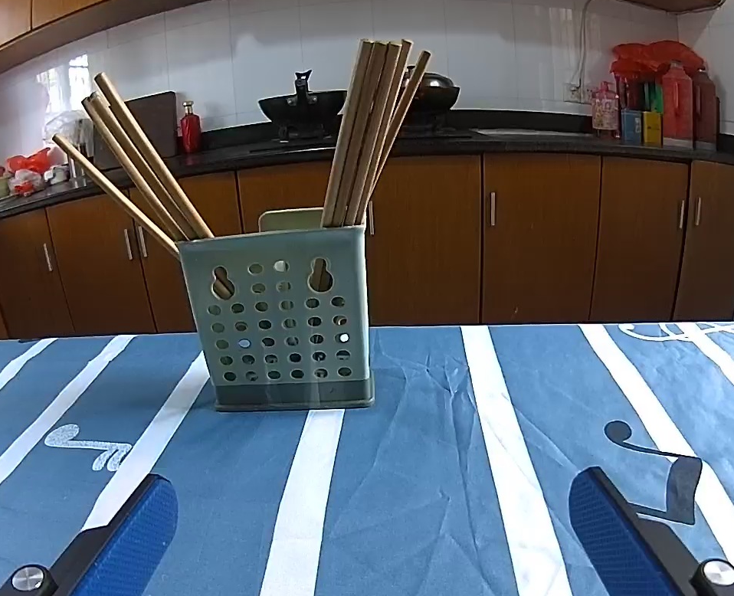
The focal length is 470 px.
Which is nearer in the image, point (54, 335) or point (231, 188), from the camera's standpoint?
point (231, 188)

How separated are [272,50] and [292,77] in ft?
0.512

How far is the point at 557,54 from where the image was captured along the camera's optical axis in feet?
5.797

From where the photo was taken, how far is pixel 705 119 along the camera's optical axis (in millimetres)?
1494

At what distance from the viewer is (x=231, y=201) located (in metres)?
1.440

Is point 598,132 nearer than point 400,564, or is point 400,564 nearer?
point 400,564

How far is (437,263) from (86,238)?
1231 millimetres

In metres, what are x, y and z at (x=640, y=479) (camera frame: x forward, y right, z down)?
(0.257, 0.181, 0.116)

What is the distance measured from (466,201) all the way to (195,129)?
46.11 inches

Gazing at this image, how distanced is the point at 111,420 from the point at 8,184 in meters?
2.159

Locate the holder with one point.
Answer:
(283, 321)

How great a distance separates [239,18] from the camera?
5.656ft

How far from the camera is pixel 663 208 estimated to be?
143.2 centimetres

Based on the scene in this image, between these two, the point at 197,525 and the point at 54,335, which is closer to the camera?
the point at 197,525

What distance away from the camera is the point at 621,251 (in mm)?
1497

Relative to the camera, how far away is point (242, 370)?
0.356 meters

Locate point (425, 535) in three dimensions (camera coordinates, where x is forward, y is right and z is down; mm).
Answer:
(240, 33, 133)

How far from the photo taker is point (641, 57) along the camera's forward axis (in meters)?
1.595
